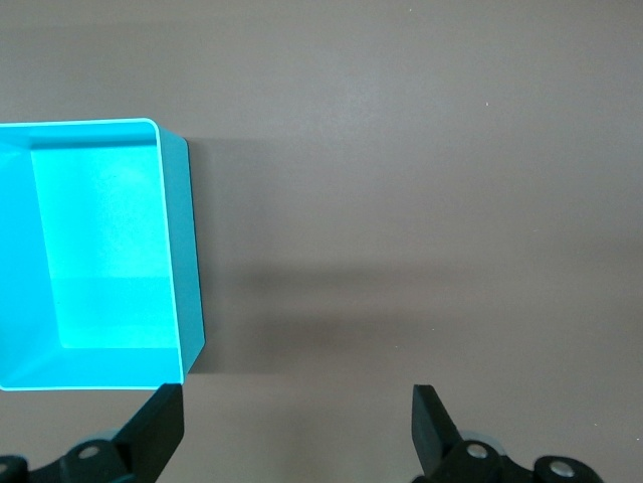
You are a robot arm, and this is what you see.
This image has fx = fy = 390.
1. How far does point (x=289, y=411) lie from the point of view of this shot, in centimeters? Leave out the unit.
58.5
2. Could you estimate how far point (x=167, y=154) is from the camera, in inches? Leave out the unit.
17.8
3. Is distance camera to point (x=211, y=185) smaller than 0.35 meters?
Nope
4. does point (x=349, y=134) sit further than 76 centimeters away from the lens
Nope
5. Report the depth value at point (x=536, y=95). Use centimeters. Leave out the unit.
49.2
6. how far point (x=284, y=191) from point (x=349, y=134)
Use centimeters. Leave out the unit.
11.4
